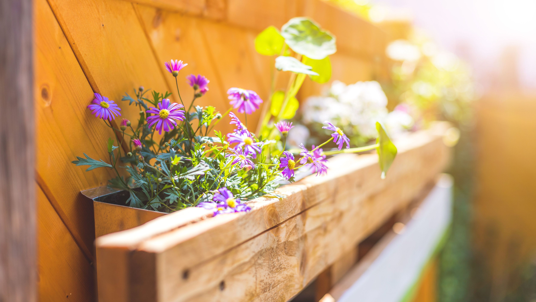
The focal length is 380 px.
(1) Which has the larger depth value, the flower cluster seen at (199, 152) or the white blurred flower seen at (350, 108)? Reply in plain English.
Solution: Of the two, the flower cluster seen at (199, 152) and the white blurred flower seen at (350, 108), the farther is the white blurred flower.
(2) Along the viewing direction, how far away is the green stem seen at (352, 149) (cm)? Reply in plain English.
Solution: The distance from the camera to the green stem seen at (352, 149) is 43.8 centimetres.
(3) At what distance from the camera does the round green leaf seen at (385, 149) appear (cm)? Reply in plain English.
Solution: In camera coordinates, the round green leaf seen at (385, 149) has a depth of 43.3 centimetres.
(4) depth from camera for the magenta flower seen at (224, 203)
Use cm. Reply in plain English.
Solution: Relative to the camera, the magenta flower seen at (224, 203) sits at a depth of 31.9 centimetres.
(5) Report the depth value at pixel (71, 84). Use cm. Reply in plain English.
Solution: From the viewpoint of this photo, pixel (71, 84) is 36.0 centimetres away.
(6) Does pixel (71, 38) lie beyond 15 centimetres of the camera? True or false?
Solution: True.
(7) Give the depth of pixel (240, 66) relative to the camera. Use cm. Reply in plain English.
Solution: The photo places pixel (240, 66) at a depth of 58.6 centimetres.
